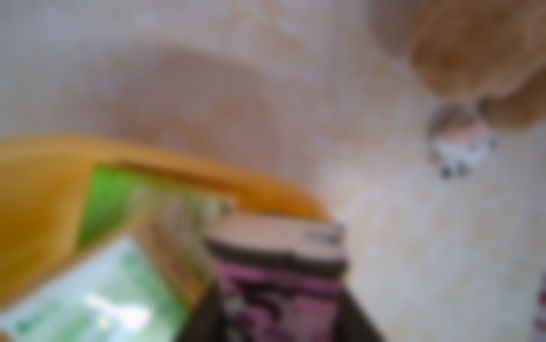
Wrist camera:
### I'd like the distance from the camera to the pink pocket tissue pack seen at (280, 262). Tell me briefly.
Depth: 6.9 cm.

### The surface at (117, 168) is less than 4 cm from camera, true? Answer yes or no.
No

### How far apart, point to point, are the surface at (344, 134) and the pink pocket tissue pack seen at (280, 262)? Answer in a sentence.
My estimate is 13.4 cm.

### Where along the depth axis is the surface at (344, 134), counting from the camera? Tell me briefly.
17.6 cm or so.

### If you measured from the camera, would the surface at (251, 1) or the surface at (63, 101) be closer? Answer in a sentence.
It looks like the surface at (63, 101) is nearer.

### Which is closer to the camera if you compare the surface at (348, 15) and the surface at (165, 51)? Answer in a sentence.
The surface at (165, 51) is nearer the lens.

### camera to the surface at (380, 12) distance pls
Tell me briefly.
17.4 cm, roughly.

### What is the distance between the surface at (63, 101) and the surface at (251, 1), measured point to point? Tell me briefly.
Approximately 13.2 cm.

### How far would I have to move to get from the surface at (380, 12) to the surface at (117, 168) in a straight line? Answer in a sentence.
I get 21.8 cm.

